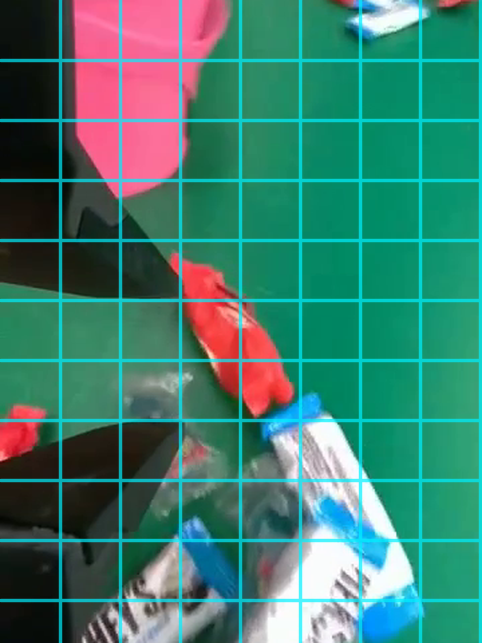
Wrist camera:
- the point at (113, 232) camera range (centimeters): 6.9
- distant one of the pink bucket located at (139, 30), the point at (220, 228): point at (220, 228)
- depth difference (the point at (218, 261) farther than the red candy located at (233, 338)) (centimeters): 4.7
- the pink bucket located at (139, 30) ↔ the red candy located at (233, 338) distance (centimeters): 13.4
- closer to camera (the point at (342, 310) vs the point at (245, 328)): point at (245, 328)
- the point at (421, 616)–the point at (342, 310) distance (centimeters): 14.1
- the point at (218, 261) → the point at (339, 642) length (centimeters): 17.9
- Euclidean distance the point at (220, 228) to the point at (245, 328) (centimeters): 8.5
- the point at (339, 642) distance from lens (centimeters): 13.4
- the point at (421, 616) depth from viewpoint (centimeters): 16.6
